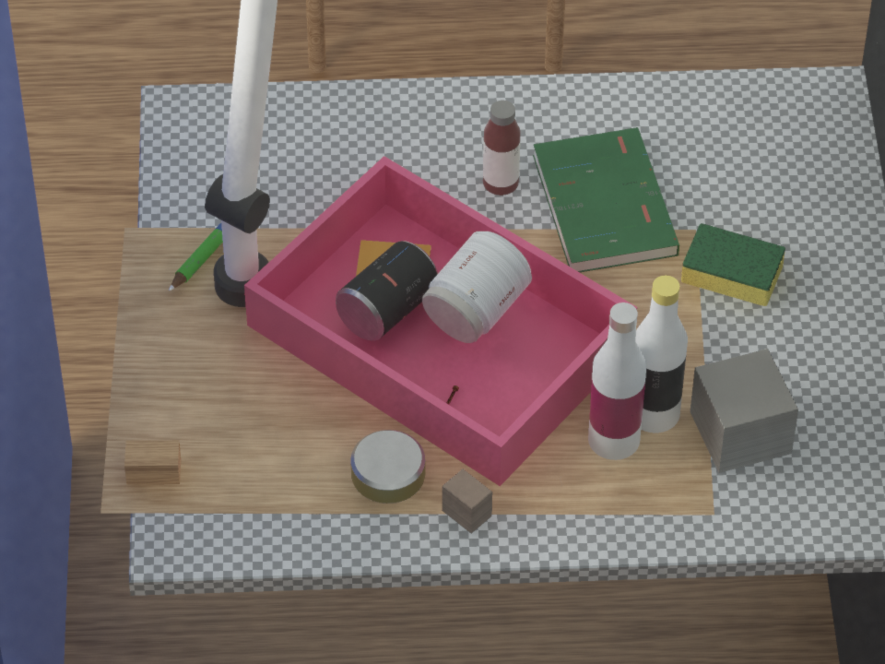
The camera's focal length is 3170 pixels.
Q: Are the camera and point 375,309 separated by more than 800 cm? Reply YES or NO.
A: NO
Q: how far apart the box near 743,410 and the marker near 198,257
I need it in centimetres.
A: Estimated: 70 cm.
Q: Could you estimate how far the box near 743,410 is from the camera? I need it in centimetres.
A: Maybe 359 cm.
Q: Work out how far the bottle near 663,357 is from the camera's viewpoint. I need it in centimetres.
A: Somewhere near 356 cm.
